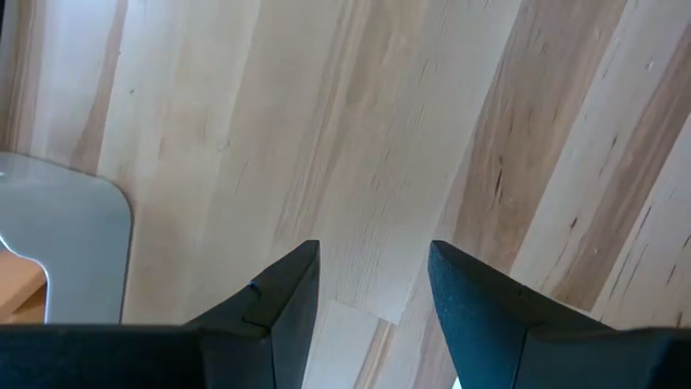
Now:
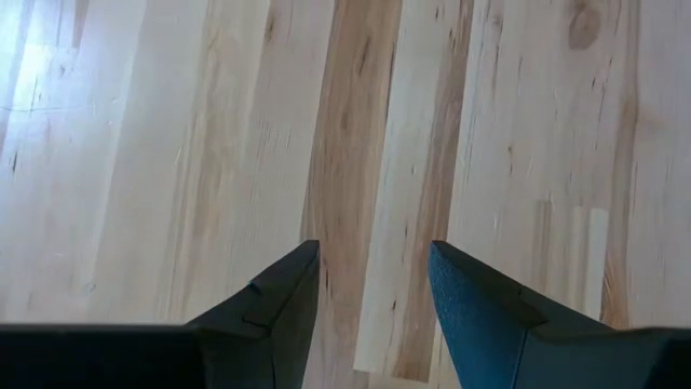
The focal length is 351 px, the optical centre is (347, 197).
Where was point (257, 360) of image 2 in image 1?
on the gripper
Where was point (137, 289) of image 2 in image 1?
[275, 153]
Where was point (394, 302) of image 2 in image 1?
[575, 219]
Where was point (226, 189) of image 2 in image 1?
[394, 53]
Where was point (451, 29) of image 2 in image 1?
out of view
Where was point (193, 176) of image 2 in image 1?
[356, 31]
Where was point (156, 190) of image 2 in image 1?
[308, 43]
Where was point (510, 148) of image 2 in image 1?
out of view
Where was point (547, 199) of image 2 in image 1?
out of view
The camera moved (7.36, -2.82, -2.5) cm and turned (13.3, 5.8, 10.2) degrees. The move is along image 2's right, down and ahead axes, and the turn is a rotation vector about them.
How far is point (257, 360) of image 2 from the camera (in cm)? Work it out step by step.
Same point in image 1: it moves with the camera, so can't triangulate
Depth by eye: about 5.0 cm
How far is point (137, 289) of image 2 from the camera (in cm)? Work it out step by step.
Same point in image 1: (275, 153)
Lens distortion: small
Without the rotation = (275, 153) rotated by (-13.3, -5.8, -10.2) degrees = (237, 252)
Parallax in x = 237 - 137 = 100 px
Pixels from centre = 237 - 347 = -110 px
Depth = (focal length * move right - pixels from centre * move ahead) / parallax = (351 * 7.36 - (-110) * (-2.5)) / 100 = (2583.36 - 275) / 100 = 2308.36 / 100 = 23.1 cm
